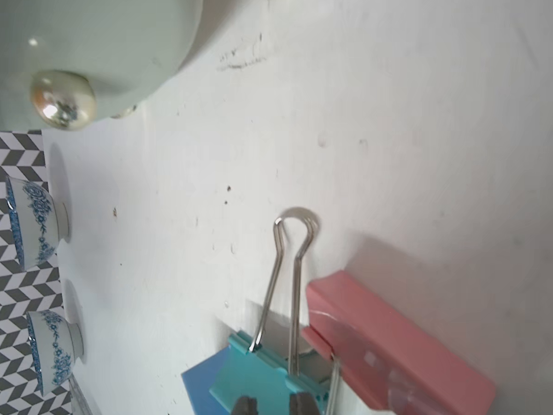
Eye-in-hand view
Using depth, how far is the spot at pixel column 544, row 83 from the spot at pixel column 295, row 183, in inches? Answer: about 2.6 in
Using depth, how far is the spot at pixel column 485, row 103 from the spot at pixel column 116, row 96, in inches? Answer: about 4.8 in
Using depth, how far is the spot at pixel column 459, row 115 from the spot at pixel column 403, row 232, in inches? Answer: about 1.2 in
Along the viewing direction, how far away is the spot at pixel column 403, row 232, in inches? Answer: about 3.5 in
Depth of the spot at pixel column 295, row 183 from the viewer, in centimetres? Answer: about 11.4 cm
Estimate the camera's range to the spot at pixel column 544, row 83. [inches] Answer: about 2.7 in
